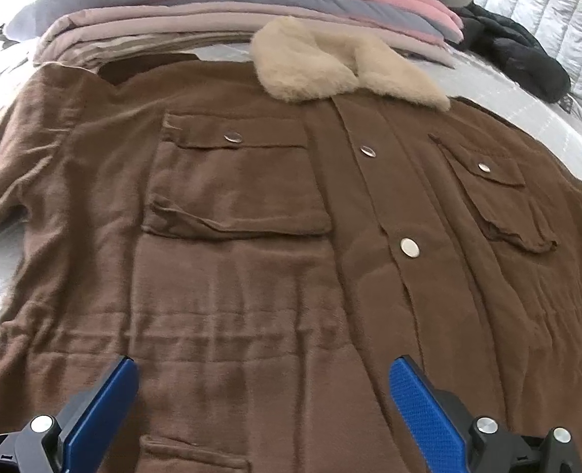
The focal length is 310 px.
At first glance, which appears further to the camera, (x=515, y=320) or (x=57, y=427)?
(x=515, y=320)

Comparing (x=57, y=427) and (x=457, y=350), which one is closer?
(x=57, y=427)

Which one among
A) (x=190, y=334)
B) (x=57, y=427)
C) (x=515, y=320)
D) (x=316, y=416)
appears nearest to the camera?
(x=57, y=427)

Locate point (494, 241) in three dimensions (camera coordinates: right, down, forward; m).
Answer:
(0.187, -0.001, 0.242)

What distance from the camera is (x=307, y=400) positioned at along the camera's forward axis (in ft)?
0.438

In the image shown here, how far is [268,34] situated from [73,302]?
1.336ft

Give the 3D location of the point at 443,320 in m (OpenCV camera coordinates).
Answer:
(0.100, 0.051, 0.179)

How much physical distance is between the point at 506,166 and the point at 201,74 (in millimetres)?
393

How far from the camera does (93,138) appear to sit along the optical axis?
0.722ft

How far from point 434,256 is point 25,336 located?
0.269 m

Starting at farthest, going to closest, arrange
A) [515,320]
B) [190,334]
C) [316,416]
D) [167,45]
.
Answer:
[167,45]
[515,320]
[190,334]
[316,416]

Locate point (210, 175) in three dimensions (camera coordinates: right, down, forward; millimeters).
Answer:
(-61, -48, 231)

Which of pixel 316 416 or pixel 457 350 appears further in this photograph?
pixel 457 350

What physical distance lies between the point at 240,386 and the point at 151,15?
1.907 feet

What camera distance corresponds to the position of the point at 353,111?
328 mm

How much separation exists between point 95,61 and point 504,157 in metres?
0.643

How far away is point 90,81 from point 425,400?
37.0 centimetres

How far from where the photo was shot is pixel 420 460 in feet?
0.389

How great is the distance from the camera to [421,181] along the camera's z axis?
274mm

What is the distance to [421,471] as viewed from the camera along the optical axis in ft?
0.375

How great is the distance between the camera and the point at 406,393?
9.2cm

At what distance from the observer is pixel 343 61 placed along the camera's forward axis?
1.359ft

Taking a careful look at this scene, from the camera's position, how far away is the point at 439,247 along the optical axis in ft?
0.731
